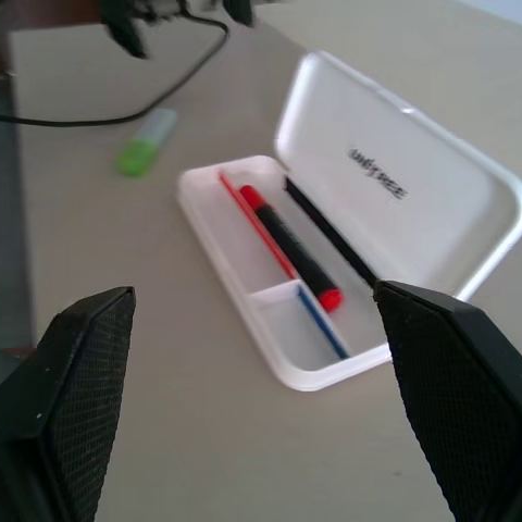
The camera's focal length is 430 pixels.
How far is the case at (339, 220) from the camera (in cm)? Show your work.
Physical span ≈ 14.8 cm
Opposite edges: (241, 315), (439, 126)
Span in pixels = √((439 - 241)² + (315 - 126)²) = 274 px
Depth = focal length · physical span / span in pixels = 430 · 14.8 / 274 = 23.2 cm
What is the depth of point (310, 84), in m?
0.312
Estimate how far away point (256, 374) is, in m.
0.237
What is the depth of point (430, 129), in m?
0.226
